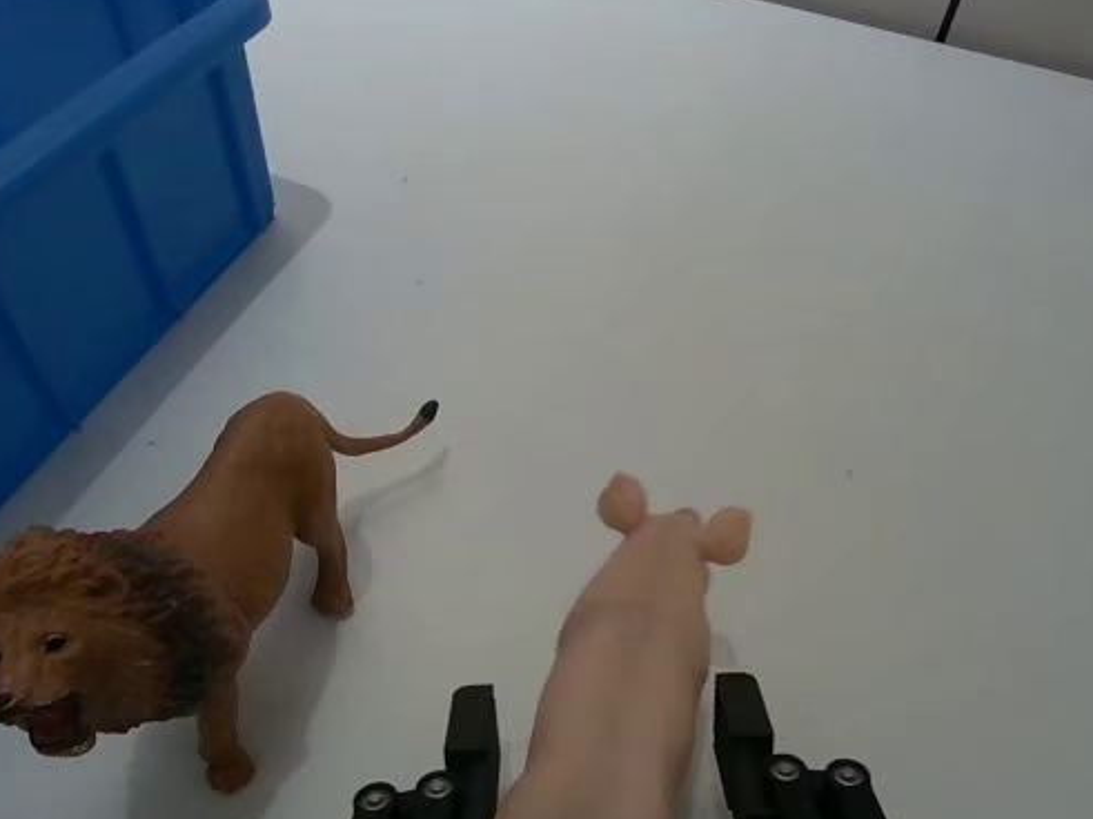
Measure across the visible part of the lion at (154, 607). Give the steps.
True span ≈ 7.6 cm
Endpoints: (65, 755), (285, 391)
Apparent span = sqrt((285 - 65)^2 + (755 - 391)^2) = 425 px
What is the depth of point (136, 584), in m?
0.130
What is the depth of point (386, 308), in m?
0.263
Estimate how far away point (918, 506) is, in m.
0.233
